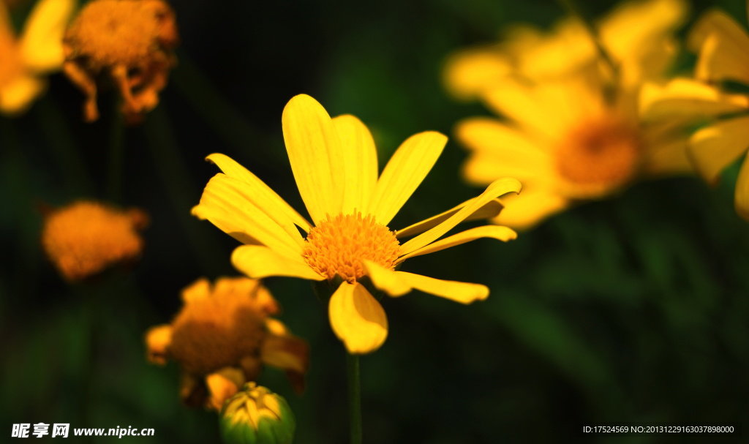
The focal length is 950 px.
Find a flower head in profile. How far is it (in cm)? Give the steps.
Location: (345, 218)
Edges: (208, 182), (511, 238)
Apparent span = √((511 - 208)² + (238 - 182)²) = 308 px
Actual span ≈ 5.1 cm
Distance from the camera = focal length × actual span / apparent span = 950 × 5.1 / 308 = 15.7 cm
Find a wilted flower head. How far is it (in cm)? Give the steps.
Location: (226, 340)
Edges: (147, 343), (303, 340)
Apparent span = √((303 - 147)² + (343 - 340)²) = 156 px
Actual span ≈ 2.8 cm
Distance from the camera = focal length × actual span / apparent span = 950 × 2.8 / 156 = 17.1 cm
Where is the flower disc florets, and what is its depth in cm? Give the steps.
Location: (349, 246)
Edges: (303, 252), (397, 241)
Apparent span = √((397 - 303)² + (252 - 241)²) = 95 px
Actual span ≈ 1.6 cm
Distance from the camera = focal length × actual span / apparent span = 950 × 1.6 / 95 = 16.0 cm
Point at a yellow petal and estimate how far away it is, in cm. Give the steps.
Location: (314, 156)
Edges: (300, 94), (330, 216)
Apparent span = √((330 - 300)² + (216 - 94)²) = 126 px
Actual span ≈ 2.2 cm
Distance from the camera = focal length × actual span / apparent span = 950 × 2.2 / 126 = 16.6 cm
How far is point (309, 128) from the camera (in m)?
0.161
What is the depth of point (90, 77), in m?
0.180
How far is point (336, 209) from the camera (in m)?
0.168
